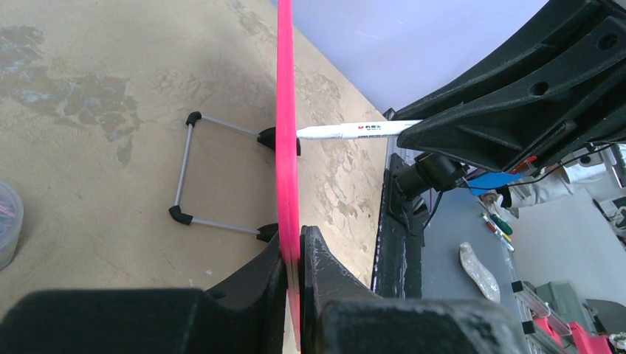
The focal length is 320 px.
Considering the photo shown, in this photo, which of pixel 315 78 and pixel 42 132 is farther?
pixel 315 78

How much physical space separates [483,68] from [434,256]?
0.525 metres

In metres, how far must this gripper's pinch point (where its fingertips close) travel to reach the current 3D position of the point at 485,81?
0.147

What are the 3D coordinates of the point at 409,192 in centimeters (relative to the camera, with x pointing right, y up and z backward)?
(19.0, -2.6, -65.7)

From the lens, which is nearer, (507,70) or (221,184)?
(507,70)

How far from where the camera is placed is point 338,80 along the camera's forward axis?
0.771 metres

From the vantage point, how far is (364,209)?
571 millimetres

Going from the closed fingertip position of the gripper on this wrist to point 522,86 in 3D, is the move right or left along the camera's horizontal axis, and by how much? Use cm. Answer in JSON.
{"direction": "right", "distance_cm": 12.4}

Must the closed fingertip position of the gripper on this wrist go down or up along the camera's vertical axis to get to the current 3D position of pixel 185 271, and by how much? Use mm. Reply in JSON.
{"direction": "down", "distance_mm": 65}

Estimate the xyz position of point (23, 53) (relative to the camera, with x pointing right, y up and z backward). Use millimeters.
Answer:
(-285, 123, -305)

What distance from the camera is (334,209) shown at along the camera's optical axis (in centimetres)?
51.4

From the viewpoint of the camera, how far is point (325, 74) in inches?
28.93

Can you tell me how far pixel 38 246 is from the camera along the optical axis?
0.243 meters

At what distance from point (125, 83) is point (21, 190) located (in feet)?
0.543

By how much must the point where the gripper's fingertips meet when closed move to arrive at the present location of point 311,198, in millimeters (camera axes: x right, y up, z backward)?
(-1, -2, -341)

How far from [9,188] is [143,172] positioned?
0.109 m

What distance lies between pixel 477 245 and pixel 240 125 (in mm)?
705

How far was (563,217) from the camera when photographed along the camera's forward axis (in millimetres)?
1484

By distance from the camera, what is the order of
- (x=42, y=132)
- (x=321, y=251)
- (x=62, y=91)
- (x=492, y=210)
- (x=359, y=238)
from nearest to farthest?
(x=321, y=251) < (x=42, y=132) < (x=62, y=91) < (x=359, y=238) < (x=492, y=210)

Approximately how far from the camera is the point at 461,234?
80.2 cm

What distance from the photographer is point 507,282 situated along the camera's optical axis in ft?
2.809

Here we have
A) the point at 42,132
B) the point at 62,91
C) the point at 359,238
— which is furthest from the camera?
the point at 359,238

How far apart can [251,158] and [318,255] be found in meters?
0.360

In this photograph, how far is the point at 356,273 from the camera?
47.4cm

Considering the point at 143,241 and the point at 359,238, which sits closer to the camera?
the point at 143,241

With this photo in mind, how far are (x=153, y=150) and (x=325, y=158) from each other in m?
0.294

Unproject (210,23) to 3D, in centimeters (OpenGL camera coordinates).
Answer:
(-18.2, 26.5, -53.2)
